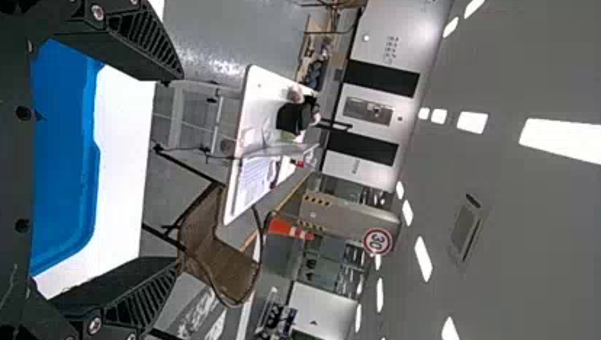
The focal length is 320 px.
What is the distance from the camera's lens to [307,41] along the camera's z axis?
4.395m

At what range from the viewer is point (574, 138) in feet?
8.036

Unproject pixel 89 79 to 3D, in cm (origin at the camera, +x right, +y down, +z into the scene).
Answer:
(-21.2, -9.1, 31.1)

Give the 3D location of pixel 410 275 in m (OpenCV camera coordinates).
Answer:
(2.013, 1.938, 5.780)

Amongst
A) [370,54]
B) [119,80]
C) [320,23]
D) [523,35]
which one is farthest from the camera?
[370,54]

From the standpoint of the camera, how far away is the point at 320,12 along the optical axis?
4.692 m

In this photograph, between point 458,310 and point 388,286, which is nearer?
point 458,310

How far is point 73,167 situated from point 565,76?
3.677 m

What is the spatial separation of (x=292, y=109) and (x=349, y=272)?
9.325m

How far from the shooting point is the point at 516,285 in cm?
270.7

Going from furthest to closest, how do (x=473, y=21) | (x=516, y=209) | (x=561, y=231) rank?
(x=473, y=21), (x=516, y=209), (x=561, y=231)

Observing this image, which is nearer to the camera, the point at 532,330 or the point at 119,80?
the point at 119,80

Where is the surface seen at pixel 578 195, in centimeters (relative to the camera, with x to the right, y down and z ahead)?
(201.6, 18.5, 227.5)

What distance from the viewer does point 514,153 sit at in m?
3.303

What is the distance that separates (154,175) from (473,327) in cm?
333.5

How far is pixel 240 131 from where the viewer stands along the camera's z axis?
1.106m

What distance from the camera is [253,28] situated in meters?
2.853

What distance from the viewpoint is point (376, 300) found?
25.907 feet

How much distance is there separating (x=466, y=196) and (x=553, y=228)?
1.816 meters

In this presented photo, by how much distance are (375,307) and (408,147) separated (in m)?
4.517

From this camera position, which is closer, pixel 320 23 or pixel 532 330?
pixel 532 330

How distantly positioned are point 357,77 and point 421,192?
4251mm

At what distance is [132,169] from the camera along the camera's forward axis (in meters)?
0.524
